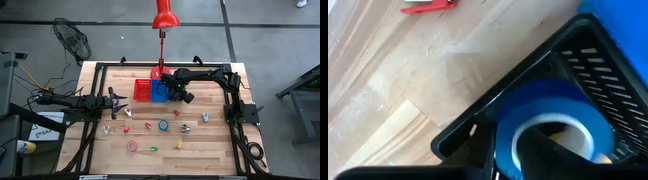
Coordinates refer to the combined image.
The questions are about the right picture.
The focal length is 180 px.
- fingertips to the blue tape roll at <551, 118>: 33 mm
